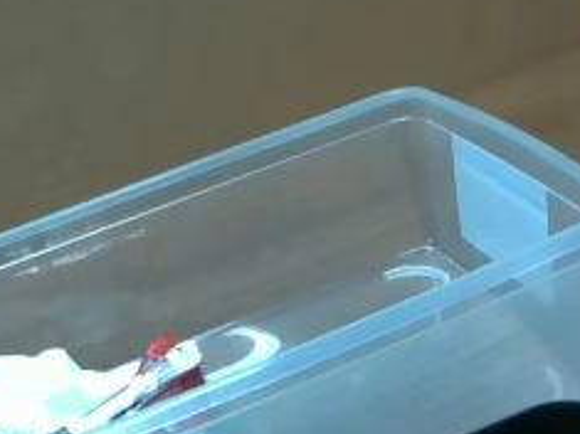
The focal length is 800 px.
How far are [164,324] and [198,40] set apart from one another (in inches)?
9.62

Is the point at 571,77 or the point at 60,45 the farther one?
the point at 571,77

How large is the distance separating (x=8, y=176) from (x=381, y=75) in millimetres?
309

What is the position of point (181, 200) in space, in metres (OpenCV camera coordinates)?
(-0.059, -0.009, 0.429)

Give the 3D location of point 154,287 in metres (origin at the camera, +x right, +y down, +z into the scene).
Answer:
(-0.076, 0.039, 0.444)

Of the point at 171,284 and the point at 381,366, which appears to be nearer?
the point at 381,366

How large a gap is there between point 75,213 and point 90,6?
0.711ft

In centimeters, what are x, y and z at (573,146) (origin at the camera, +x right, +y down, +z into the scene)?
(19.1, -4.8, 55.2)

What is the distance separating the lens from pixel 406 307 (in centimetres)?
27.7

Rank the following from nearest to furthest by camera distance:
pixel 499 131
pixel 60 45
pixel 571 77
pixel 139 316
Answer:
pixel 499 131
pixel 139 316
pixel 60 45
pixel 571 77

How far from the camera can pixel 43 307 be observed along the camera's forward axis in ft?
1.386

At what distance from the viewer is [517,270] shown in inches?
11.18

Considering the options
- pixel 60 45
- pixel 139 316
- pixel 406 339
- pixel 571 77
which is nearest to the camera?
pixel 406 339

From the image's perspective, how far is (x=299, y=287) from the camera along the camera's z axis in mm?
472

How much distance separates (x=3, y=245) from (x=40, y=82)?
208 mm

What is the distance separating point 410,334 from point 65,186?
0.400m

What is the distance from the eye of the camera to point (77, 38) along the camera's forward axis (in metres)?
0.571

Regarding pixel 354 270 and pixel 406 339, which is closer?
pixel 406 339

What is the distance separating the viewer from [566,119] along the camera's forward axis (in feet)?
1.941

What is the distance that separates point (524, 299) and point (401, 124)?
169mm

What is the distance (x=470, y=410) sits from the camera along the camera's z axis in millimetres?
315

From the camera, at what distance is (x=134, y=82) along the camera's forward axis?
0.597 m

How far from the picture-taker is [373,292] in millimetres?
462
